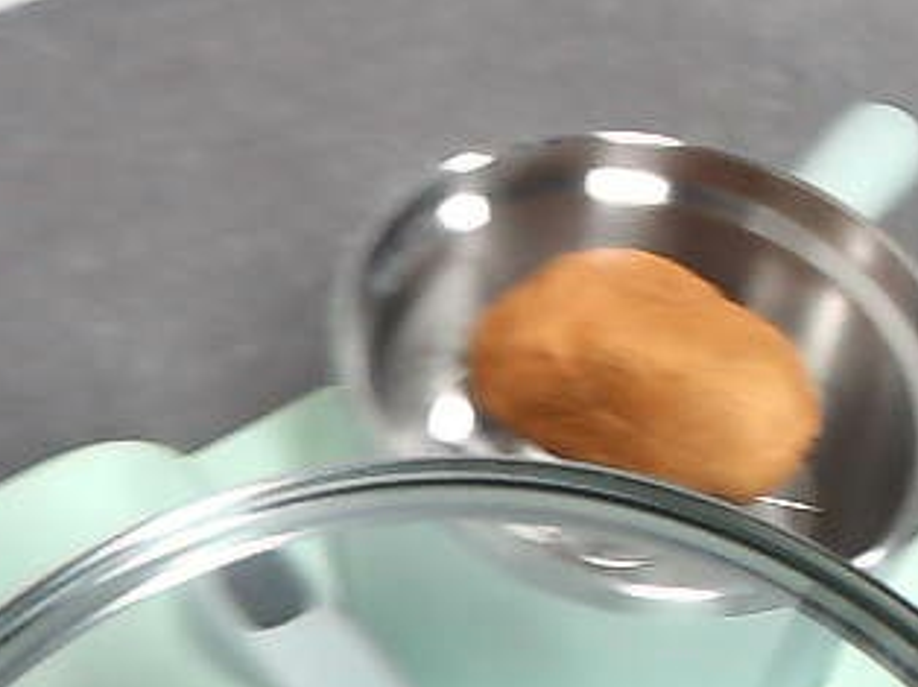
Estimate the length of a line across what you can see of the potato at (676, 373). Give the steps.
Physical span ≈ 9.1 cm
Endpoints: (478, 323), (821, 410)
Span in the image = √((821 - 478)² + (410 - 323)²) = 354 px
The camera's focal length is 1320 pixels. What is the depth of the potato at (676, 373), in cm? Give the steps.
Depth = focal length · physical span / span in the image = 1320 · 9.1 / 354 = 33.9 cm
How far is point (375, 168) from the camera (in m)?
0.566
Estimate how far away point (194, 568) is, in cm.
16.4
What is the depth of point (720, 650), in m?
0.301
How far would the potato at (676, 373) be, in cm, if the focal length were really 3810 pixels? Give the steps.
Depth = focal length · physical span / span in the image = 3810 · 9.1 / 354 = 97.9 cm
